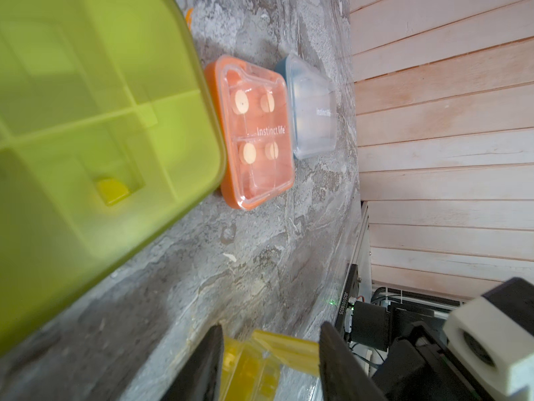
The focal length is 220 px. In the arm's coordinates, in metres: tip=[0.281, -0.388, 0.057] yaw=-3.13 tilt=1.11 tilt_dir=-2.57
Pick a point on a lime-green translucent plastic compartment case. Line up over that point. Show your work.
Lime-green translucent plastic compartment case: at (90, 153)
Going straight down, the gripper lands at: (203, 310)
Gap right in the picture ≈ -0.059 m
Gap up in the picture ≈ 0.062 m
Picture right, in the arm's axes = (cos(yaw), sin(yaw)) = (cos(-3.13), sin(-3.13)) = (-1.000, -0.012)
Picture up, in the arm's axes = (-sin(yaw), cos(yaw)) = (0.012, -1.000)
Move = gap right × picture right + gap up × picture up = -0.059 × (-1.000, -0.012) + 0.062 × (0.012, -1.000) = (0.060, -0.061) m
New position = tip + move = (0.281, -0.388) + (0.060, -0.061) = (0.341, -0.449) m
Length of the move = √(0.060² + (-0.061)²) = 0.086 m
Already lined up (within 0.02 m)? 0.086 ≥ 0.02, so no
